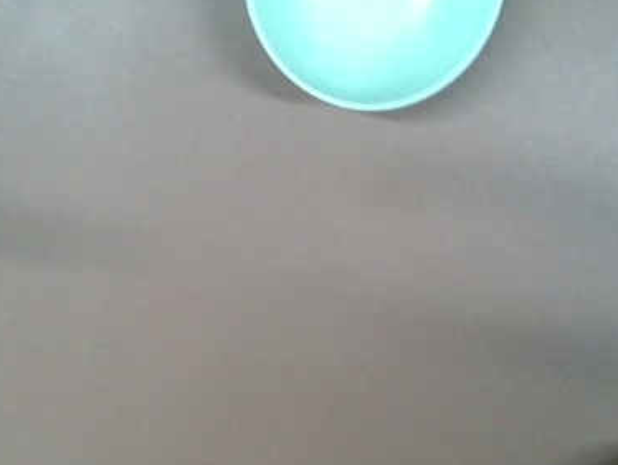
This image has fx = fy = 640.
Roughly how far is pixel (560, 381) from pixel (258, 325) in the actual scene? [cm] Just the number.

22

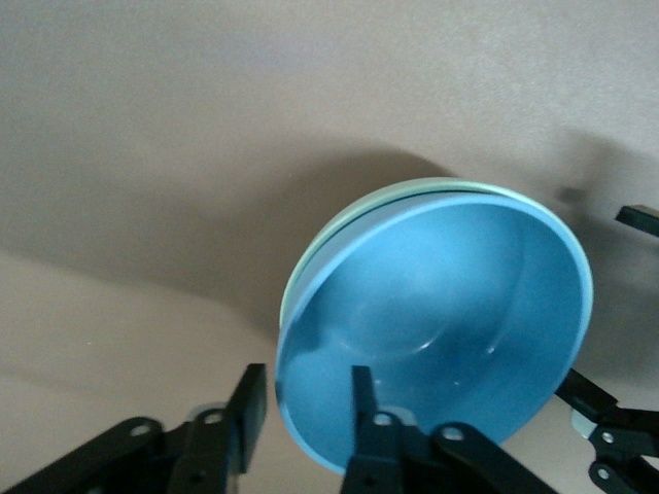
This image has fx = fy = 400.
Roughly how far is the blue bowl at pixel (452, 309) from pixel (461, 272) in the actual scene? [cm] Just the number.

2

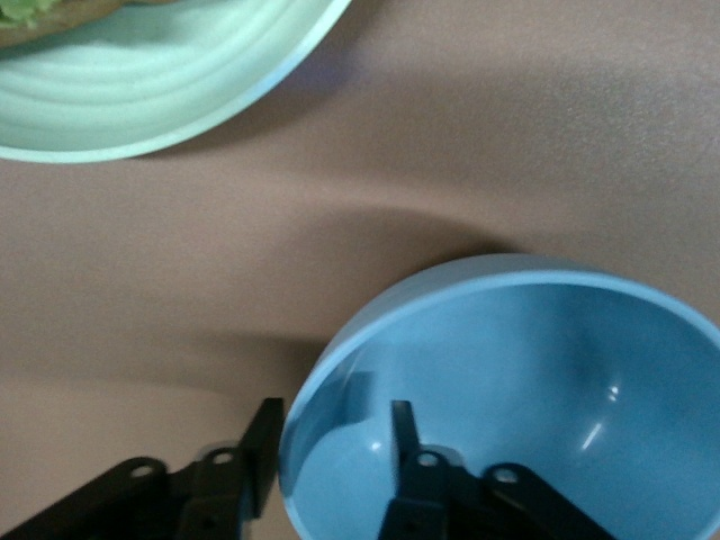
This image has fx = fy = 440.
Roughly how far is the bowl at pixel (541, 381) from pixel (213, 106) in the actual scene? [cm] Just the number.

15

